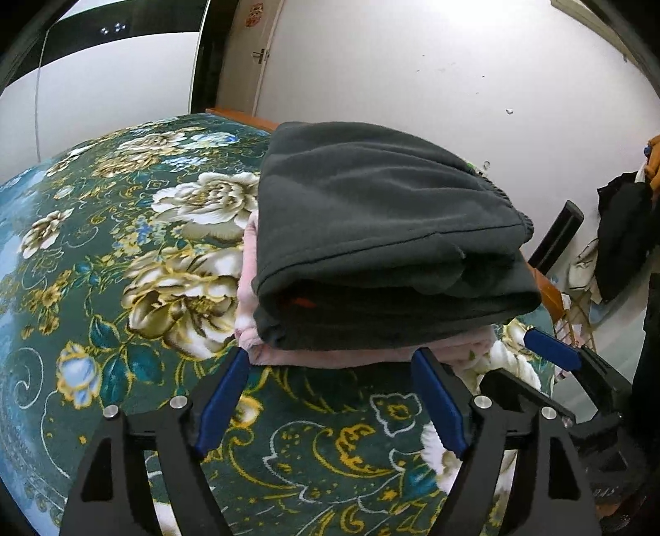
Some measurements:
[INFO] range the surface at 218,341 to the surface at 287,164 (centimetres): 18
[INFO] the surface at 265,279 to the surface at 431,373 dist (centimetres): 9
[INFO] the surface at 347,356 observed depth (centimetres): 23
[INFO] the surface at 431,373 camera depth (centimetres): 9
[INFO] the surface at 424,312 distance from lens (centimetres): 16
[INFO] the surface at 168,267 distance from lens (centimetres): 29
